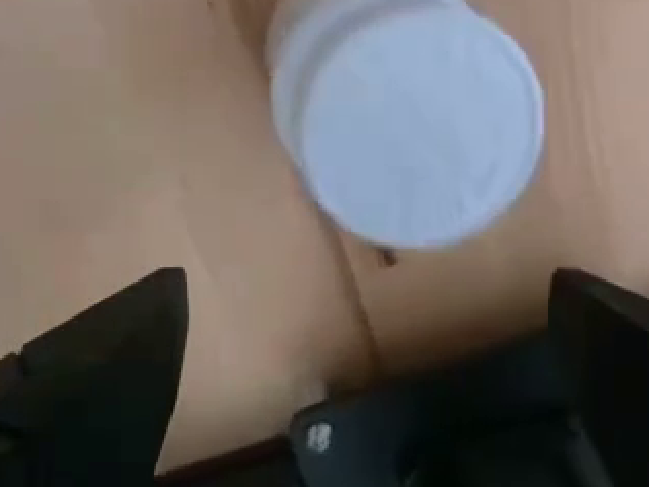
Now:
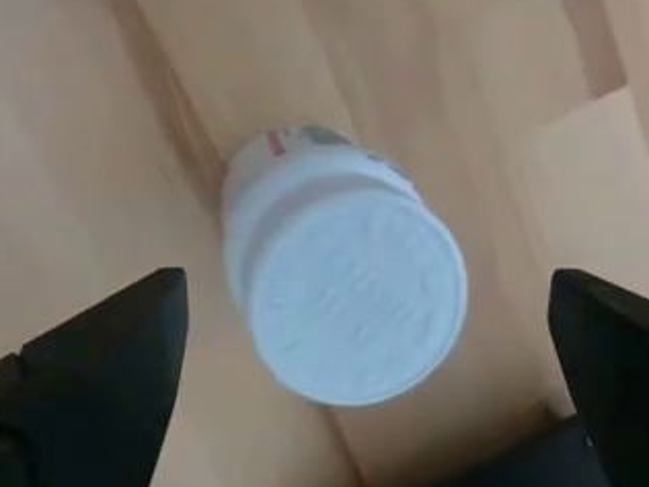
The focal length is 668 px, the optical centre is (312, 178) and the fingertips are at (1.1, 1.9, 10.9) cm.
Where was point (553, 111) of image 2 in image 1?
out of view
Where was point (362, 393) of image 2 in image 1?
[411, 232]
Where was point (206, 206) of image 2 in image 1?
[248, 38]
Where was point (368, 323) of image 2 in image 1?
[431, 159]
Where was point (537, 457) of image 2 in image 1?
[551, 347]
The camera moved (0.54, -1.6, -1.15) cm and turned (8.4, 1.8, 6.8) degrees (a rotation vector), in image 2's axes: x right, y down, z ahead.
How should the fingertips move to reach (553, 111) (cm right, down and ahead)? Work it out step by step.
In image 1: out of view, so can't triangulate
Estimated depth ≈ 21.7 cm
Right of the camera = (x − centre x) × depth ÷ focal length = (553 − 312) × 21.7 ÷ 668 = 7.8 cm
Down from the camera = (y − centre y) × depth ÷ focal length = (111 − 178) × 21.7 ÷ 668 = -2.2 cm
Offset = (right, down, depth) − fingertips = (7.8, -2.2, 21.7) − (1.1, 1.9, 10.9) = (6.7, -4.1, 10.8) cm
Is that point where the fingertips would close? no
